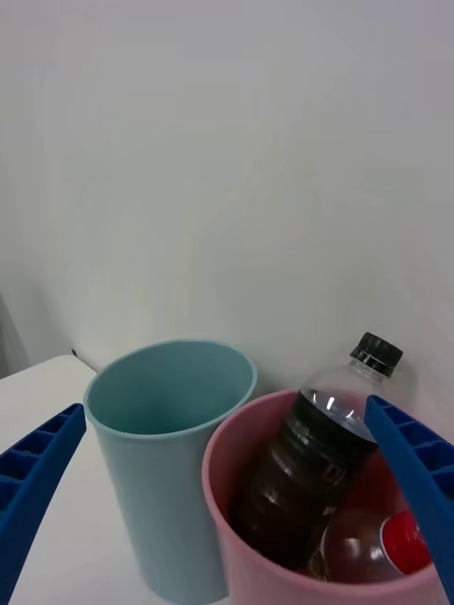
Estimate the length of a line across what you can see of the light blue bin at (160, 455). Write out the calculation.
Physical span ≈ 26.2 cm
Opposite edges: (143, 579), (177, 341)
Span in the image = √((177 − 143)² + (579 − 341)²) = 240 px
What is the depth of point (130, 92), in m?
0.429
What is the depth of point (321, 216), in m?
0.301
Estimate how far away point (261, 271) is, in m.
0.368
